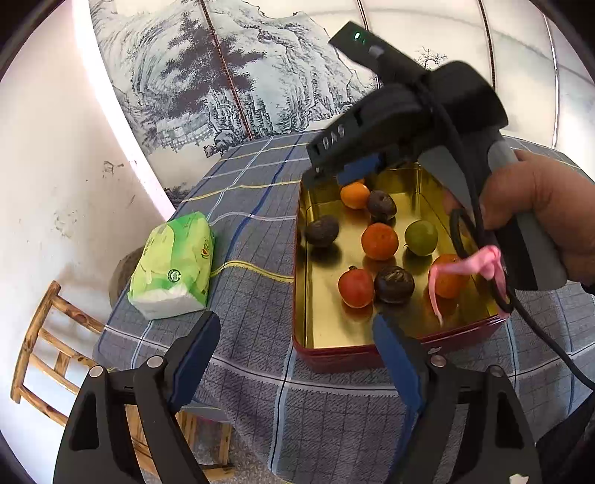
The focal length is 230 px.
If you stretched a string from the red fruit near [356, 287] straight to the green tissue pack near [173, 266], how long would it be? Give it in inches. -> About 7.7 in apart.
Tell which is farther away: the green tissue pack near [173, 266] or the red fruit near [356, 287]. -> That's the green tissue pack.
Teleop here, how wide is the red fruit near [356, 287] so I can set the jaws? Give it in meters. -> About 0.031 m, judging by the image.
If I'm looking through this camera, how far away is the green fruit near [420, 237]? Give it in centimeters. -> The depth is 20.5 cm.
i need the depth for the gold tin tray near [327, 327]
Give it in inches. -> The camera is 7.7 in from the gold tin tray near [327, 327].
